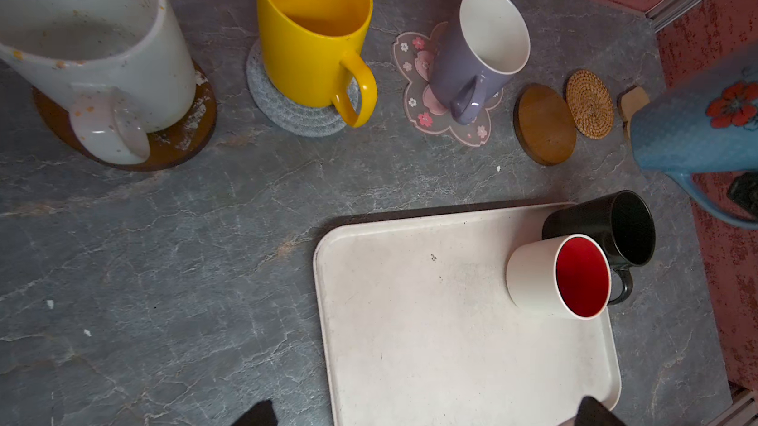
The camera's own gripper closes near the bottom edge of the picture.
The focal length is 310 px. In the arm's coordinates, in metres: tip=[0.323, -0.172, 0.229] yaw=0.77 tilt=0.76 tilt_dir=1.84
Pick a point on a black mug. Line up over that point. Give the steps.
Black mug: at (610, 228)
Spot straight below the gripper: (330, 340)
Gap right in the picture: about 0.272 m
Gap up in the picture: about 0.104 m
Picture right, in the arm's axes = (cos(yaw), sin(yaw)) = (cos(0.77), sin(0.77)) = (0.718, 0.696)
Picture up, in the arm's axes = (-sin(yaw), cos(yaw)) = (-0.696, 0.718)
Move = gap right * picture right + gap up * picture up = 0.272 * (0.718, 0.696) + 0.104 * (-0.696, 0.718) = (0.123, 0.264) m
Goal = tip + move = (0.323, -0.172) + (0.123, 0.264) = (0.446, 0.092) m
Distance to move = sqrt(0.123^2 + 0.264^2) = 0.291 m
Lined up already (within 0.02 m)? 0.291 >= 0.02, so no
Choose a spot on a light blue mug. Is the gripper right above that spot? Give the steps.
Light blue mug: at (728, 113)
Spot straight below the gripper: (330, 340)
Gap right in the picture: about 0.213 m
Gap up in the picture: about 0.145 m
Picture right, in the arm's axes = (cos(yaw), sin(yaw)) = (cos(0.77), sin(0.77)) = (0.718, 0.696)
Picture up, in the arm's axes = (-sin(yaw), cos(yaw)) = (-0.696, 0.718)
Move = gap right * picture right + gap up * picture up = 0.213 * (0.718, 0.696) + 0.145 * (-0.696, 0.718) = (0.052, 0.252) m
Goal = tip + move = (0.323, -0.172) + (0.052, 0.252) = (0.375, 0.080) m
Distance to move = sqrt(0.052^2 + 0.252^2) = 0.257 m
Lined up (within 0.02 m)? 0.257 >= 0.02, so no
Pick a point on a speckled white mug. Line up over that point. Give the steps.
Speckled white mug: at (101, 62)
Spot straight below the gripper: (330, 340)
Gap right in the picture: about -0.138 m
Gap up in the picture: about 0.149 m
Picture right, in the arm's axes = (cos(yaw), sin(yaw)) = (cos(0.77), sin(0.77)) = (0.718, 0.696)
Picture up, in the arm's axes = (-sin(yaw), cos(yaw)) = (-0.696, 0.718)
Move = gap right * picture right + gap up * picture up = -0.138 * (0.718, 0.696) + 0.149 * (-0.696, 0.718) = (-0.203, 0.011) m
Goal = tip + move = (0.323, -0.172) + (-0.203, 0.011) = (0.120, -0.161) m
Distance to move = sqrt((-0.203)^2 + 0.011^2) = 0.203 m
Lined up already (within 0.02 m)? 0.203 >= 0.02, so no
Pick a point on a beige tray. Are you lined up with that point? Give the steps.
Beige tray: at (417, 348)
Spot straight below the gripper: (330, 340)
Gap right in the picture: about 0.089 m
Gap up in the picture: about -0.013 m
Picture right, in the arm's axes = (cos(yaw), sin(yaw)) = (cos(0.77), sin(0.77)) = (0.718, 0.696)
Picture up, in the arm's axes = (-sin(yaw), cos(yaw)) = (-0.696, 0.718)
Move = gap right * picture right + gap up * picture up = 0.089 * (0.718, 0.696) + (-0.013) * (-0.696, 0.718) = (0.073, 0.053) m
Goal = tip + move = (0.323, -0.172) + (0.073, 0.053) = (0.396, -0.119) m
Distance to move = sqrt(0.073^2 + 0.053^2) = 0.090 m
Lined up (within 0.02 m)? 0.090 >= 0.02, so no
